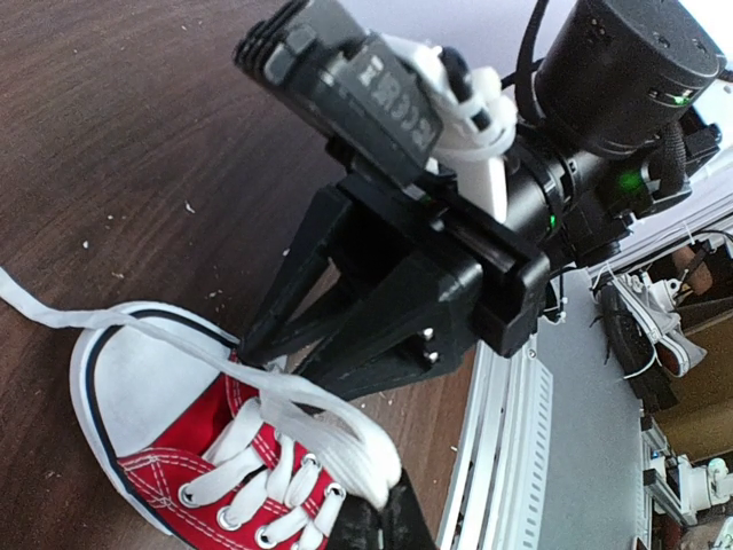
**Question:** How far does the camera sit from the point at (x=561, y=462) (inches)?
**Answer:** 13.8 in.

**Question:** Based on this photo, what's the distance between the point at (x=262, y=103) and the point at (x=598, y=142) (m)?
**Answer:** 0.256 m.

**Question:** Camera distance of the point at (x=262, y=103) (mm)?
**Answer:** 283 mm.

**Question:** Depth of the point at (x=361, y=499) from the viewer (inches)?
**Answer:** 3.0 in.

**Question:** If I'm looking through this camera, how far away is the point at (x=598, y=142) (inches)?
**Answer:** 5.0 in.

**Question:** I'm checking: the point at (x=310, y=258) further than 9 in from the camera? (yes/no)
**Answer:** No.

